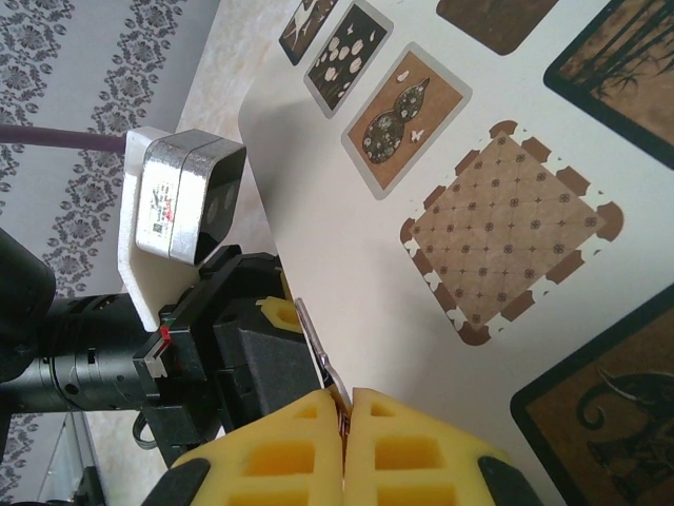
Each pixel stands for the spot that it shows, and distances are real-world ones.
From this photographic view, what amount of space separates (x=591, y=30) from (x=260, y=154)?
147mm

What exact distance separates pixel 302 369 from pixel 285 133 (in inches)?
4.23

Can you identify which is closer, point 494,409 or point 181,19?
point 494,409

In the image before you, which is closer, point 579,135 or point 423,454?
point 423,454

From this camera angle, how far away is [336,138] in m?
0.164

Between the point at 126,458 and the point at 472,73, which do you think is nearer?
the point at 472,73

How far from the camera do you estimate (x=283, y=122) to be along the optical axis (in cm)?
19.5

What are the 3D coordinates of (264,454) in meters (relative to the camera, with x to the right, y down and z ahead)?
(-0.013, 0.034, 0.071)

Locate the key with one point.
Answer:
[319,353]

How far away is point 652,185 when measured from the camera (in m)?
0.082

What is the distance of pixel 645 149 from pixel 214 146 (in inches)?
5.19

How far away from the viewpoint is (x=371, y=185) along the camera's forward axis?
146 mm

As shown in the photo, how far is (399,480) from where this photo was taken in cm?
5.9

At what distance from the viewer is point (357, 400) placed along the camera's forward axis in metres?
0.084

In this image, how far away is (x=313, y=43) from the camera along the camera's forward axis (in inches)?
7.38

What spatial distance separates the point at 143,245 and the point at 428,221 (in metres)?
0.102

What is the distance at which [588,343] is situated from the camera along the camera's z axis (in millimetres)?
86

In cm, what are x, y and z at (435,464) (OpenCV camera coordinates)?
(1.6, 3.4, 6.7)
